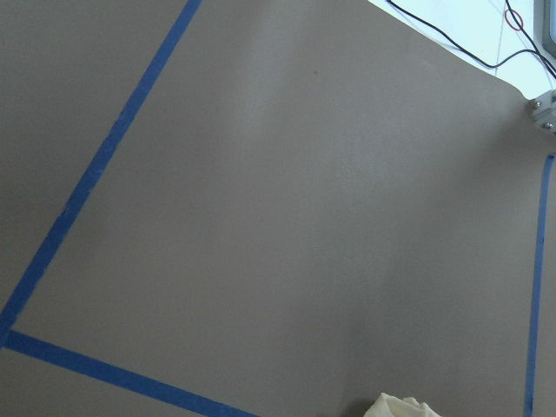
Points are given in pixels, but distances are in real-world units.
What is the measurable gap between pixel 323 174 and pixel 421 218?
10.0 centimetres

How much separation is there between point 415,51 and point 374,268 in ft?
0.78

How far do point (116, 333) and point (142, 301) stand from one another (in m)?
0.02

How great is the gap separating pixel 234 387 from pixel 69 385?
100 millimetres

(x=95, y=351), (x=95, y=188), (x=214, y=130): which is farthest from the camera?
(x=214, y=130)

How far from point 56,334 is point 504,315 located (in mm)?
358

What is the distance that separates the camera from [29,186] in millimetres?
259

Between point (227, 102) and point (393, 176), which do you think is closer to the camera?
point (227, 102)

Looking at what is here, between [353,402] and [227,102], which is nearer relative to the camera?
[353,402]

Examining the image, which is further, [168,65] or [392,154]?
[392,154]

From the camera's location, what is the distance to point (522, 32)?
0.68 metres

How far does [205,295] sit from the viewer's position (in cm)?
27.8

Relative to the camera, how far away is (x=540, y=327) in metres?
0.37

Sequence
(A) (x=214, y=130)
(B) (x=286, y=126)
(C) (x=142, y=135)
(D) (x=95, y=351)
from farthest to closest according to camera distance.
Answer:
(B) (x=286, y=126) → (A) (x=214, y=130) → (C) (x=142, y=135) → (D) (x=95, y=351)

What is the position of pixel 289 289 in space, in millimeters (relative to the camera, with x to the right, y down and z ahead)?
(8, 59, 300)

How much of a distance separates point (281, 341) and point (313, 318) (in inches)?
1.19

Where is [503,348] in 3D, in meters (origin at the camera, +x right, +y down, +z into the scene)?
(0.197, 0.121, 0.352)

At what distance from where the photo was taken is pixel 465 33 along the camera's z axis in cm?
62.3

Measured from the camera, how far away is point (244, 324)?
282 mm

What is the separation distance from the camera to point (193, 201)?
294 mm

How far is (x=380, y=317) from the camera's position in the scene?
0.32m

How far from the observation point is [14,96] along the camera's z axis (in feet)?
0.89

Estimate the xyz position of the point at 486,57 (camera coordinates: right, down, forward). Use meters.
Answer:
(0.321, -0.237, 0.624)
